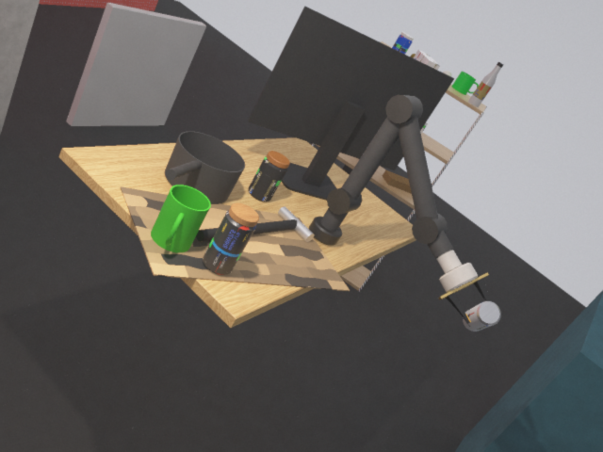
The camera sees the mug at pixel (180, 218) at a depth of 3.6 feet.
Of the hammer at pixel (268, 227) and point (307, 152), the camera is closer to the hammer at pixel (268, 227).
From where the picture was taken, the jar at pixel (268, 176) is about 4.9 feet away.
